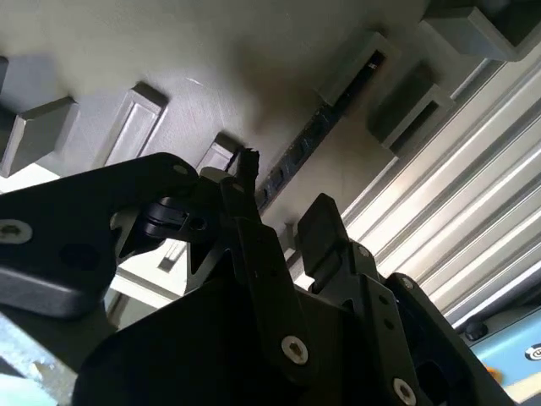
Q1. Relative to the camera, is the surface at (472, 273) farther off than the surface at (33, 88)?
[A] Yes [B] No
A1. [A] Yes

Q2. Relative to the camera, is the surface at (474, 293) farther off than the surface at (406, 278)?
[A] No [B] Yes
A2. [B] Yes

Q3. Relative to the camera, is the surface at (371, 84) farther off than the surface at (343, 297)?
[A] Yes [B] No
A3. [A] Yes

